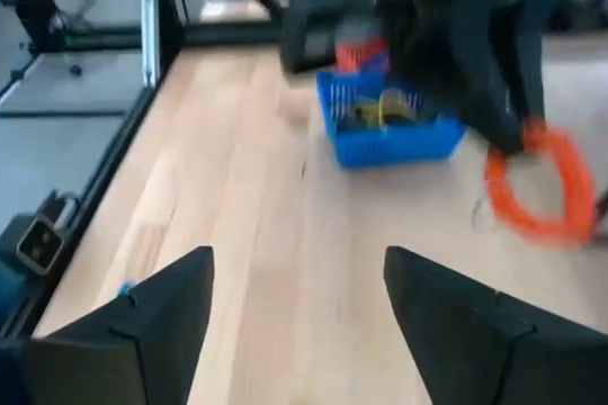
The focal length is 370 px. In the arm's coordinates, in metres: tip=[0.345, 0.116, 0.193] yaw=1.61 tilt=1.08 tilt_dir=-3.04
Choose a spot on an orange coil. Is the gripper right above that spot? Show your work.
Orange coil: at (560, 147)
Where the gripper would land: below the image
Gap right in the image ≈ 0.114 m
Gap up in the image ≈ 0.064 m
Image right, in the arm's axes = (cos(yaw), sin(yaw)) = (cos(1.61), sin(1.61)) = (-0.039, 0.999)
Image up, in the arm's axes = (-sin(yaw), cos(yaw)) = (-0.999, -0.039)
Move = gap right × image right + gap up × image up = 0.114 × (-0.039, 0.999) + 0.064 × (-0.999, -0.039) = (-0.068, 0.111) m
New position = tip + move = (0.345, 0.116) + (-0.068, 0.111) = (0.277, 0.227) m
Distance to move = √((-0.068)² + 0.111²) = 0.130 m
Lined up (within 0.02 m)? 0.130 ≥ 0.02, so no
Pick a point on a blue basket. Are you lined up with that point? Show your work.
Blue basket: at (414, 142)
Where the gripper would land: below the image
Gap right in the image ≈ 0.119 m
Gap up in the image ≈ 0.239 m
Image right, in the arm's axes = (cos(yaw), sin(yaw)) = (cos(1.61), sin(1.61)) = (-0.039, 0.999)
Image up, in the arm's axes = (-sin(yaw), cos(yaw)) = (-0.999, -0.039)
Move = gap right × image right + gap up × image up = 0.119 × (-0.039, 0.999) + 0.239 × (-0.999, -0.039) = (-0.243, 0.110) m
New position = tip + move = (0.345, 0.116) + (-0.243, 0.110) = (0.102, 0.226) m
Distance to move = √((-0.243)² + 0.110²) = 0.267 m
Lined up (within 0.02 m)? 0.267 ≥ 0.02, so no
